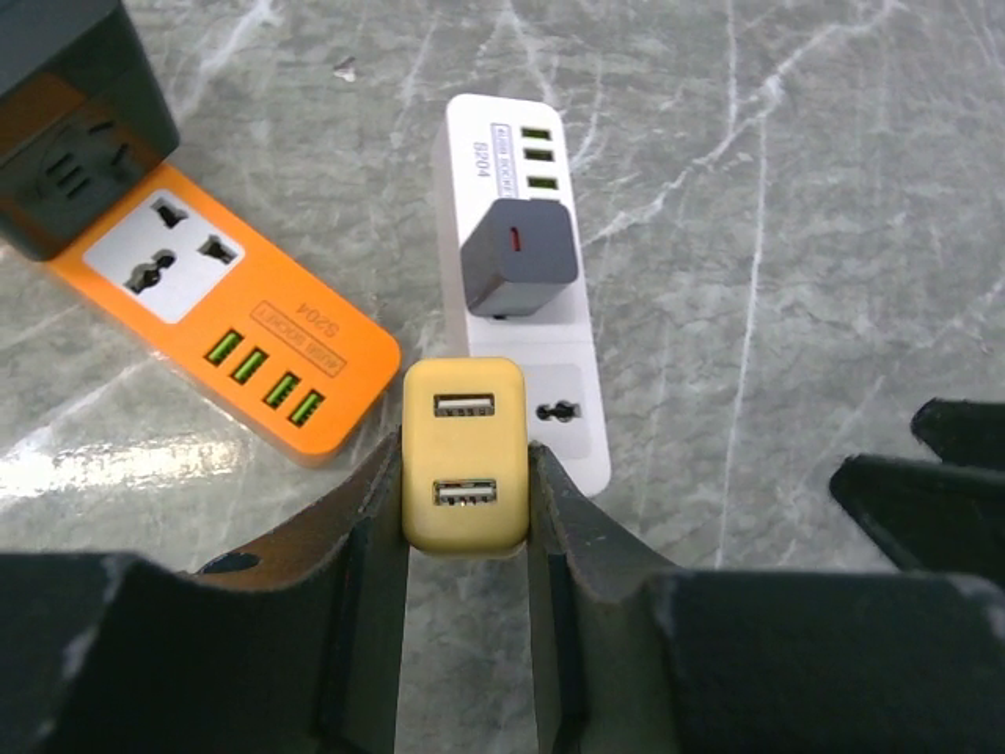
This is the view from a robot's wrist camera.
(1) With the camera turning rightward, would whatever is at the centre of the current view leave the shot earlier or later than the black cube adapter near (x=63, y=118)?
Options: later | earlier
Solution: later
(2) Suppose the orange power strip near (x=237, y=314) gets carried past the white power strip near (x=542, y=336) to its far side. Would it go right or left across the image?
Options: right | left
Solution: right
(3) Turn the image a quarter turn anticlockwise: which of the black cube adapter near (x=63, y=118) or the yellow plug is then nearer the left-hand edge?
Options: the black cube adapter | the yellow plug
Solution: the black cube adapter
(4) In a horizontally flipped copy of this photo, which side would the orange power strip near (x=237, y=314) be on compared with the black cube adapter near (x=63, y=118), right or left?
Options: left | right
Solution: left
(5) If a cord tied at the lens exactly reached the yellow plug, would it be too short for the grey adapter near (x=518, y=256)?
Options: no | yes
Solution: yes
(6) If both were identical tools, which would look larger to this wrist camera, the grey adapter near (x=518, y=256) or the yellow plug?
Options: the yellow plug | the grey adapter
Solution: the yellow plug
